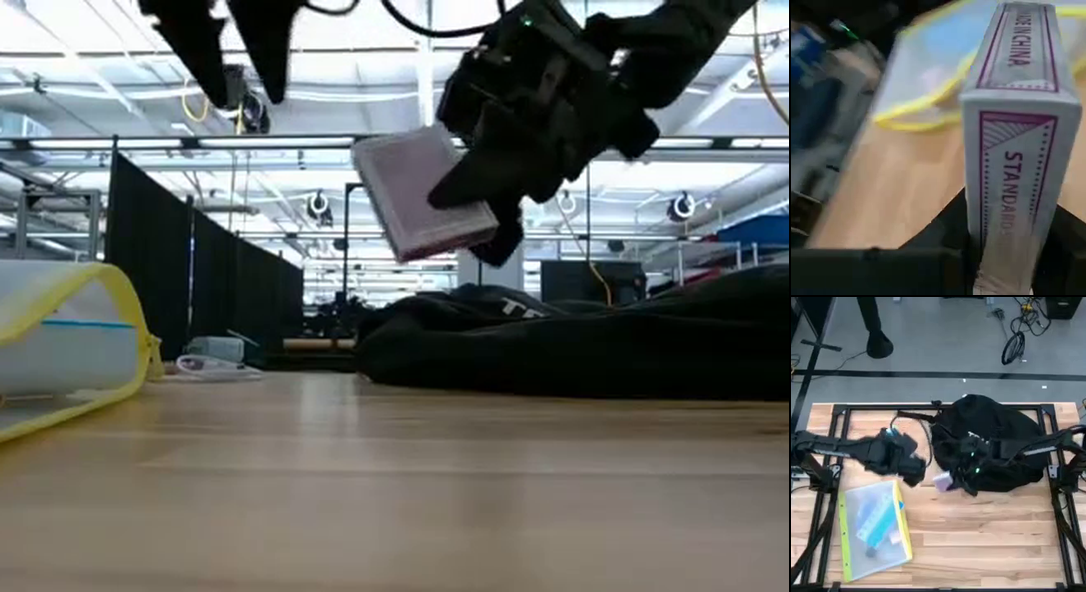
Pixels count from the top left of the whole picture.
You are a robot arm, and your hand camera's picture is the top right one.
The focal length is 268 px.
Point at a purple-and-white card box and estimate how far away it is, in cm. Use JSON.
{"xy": [1017, 134], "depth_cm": 4.8}
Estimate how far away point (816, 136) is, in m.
1.39
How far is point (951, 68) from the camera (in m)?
0.32
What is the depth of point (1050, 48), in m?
0.06
